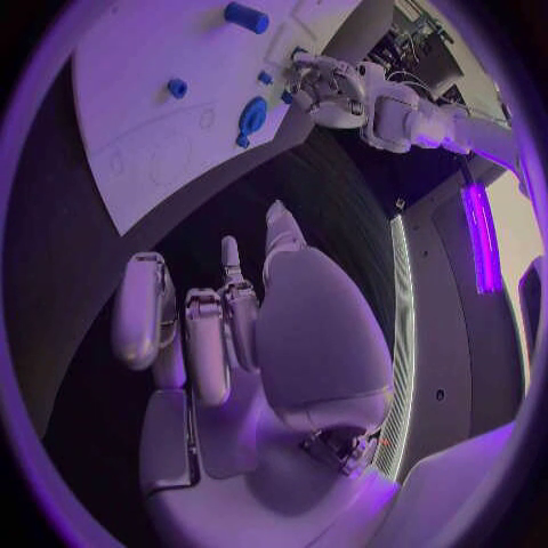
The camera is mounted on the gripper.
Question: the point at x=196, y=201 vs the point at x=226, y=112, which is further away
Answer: the point at x=196, y=201

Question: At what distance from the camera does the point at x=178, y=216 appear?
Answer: 27.1 cm

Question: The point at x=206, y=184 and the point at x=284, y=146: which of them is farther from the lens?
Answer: the point at x=284, y=146

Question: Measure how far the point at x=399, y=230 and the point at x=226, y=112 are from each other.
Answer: 304.9 cm

